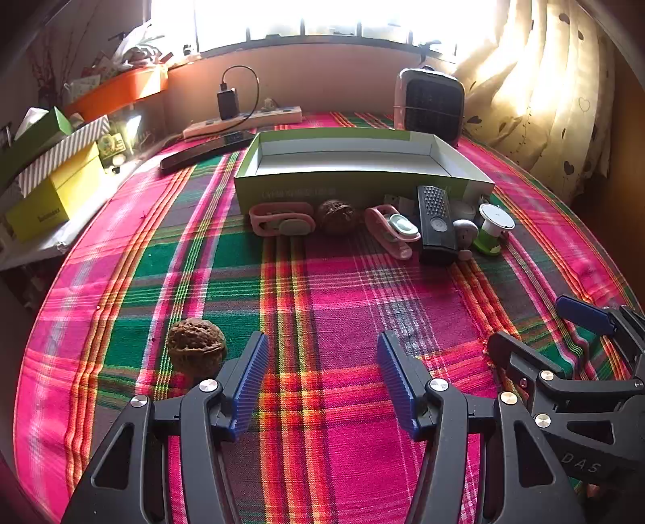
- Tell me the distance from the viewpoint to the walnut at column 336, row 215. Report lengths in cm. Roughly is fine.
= 17
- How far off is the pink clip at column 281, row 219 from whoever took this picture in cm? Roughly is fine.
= 17
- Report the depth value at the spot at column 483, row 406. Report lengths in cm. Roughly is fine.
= 6
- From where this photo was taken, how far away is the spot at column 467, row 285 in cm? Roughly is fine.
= 15
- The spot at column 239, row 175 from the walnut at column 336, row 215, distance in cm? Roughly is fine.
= 9
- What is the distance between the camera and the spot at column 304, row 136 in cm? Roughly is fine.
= 28
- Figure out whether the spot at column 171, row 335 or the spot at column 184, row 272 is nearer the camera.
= spot at column 171, row 335
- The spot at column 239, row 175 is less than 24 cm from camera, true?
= yes
